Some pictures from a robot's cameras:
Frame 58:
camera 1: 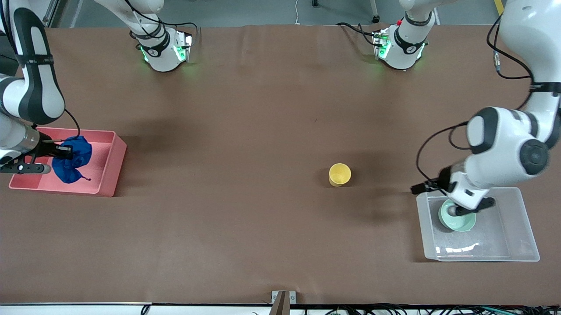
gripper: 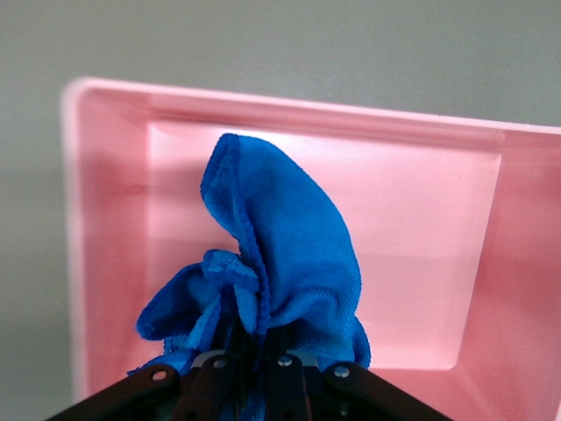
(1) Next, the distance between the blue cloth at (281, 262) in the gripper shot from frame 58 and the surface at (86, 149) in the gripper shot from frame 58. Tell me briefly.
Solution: 0.134 m
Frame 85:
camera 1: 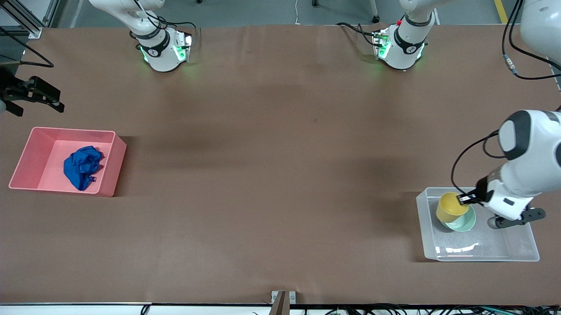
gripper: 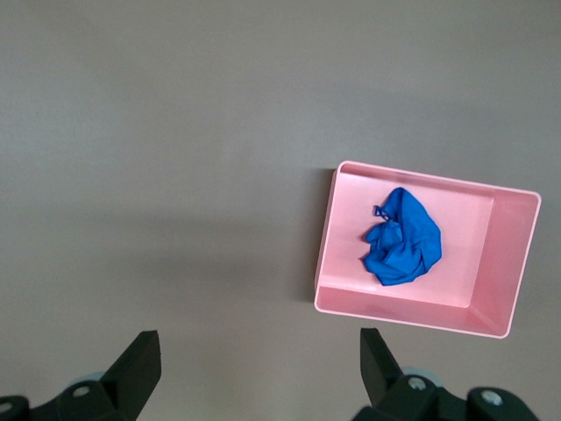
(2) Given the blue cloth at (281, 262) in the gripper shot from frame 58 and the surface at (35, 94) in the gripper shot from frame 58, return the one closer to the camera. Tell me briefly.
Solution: I'd say the blue cloth at (281, 262) in the gripper shot from frame 58.
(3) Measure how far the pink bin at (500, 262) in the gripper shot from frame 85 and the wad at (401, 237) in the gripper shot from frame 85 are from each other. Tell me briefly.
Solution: I'd say 0.175 m.
